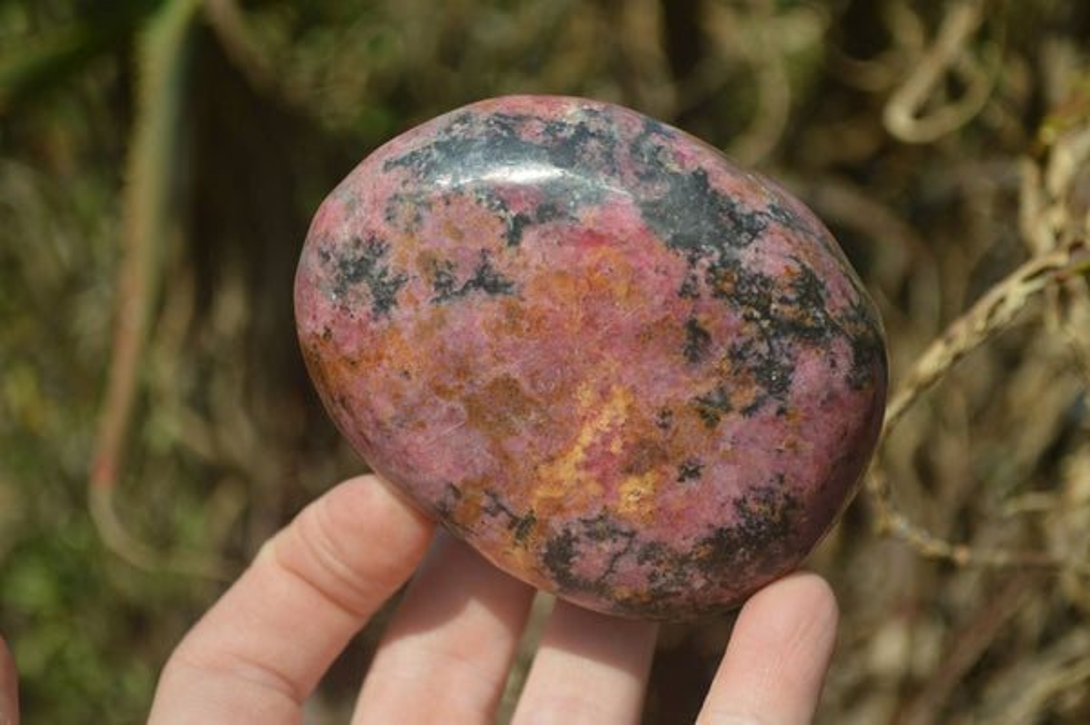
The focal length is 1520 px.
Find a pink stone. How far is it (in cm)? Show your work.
Position in the image: (594, 353)
Edges: (322, 206), (851, 489)
Apparent size = √((851 - 322)² + (489 - 206)²) = 600 px
Physical size ≈ 8.0 cm
Distance from the camera = focal length · physical size / apparent size = 1520 · 8.0 / 600 = 20.3 cm
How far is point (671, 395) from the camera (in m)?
0.20
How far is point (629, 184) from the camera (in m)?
0.20
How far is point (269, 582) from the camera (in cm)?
23.7
